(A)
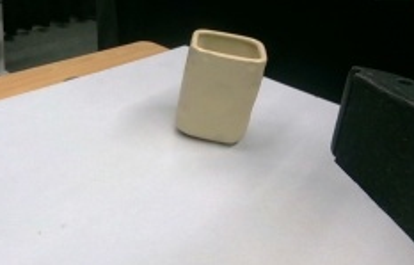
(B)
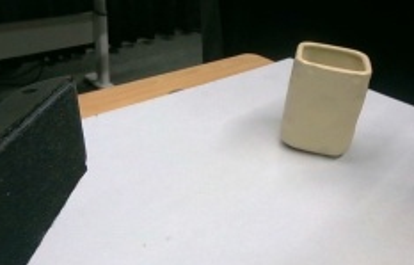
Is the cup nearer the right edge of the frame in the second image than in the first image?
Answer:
yes
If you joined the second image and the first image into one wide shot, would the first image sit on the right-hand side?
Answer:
yes
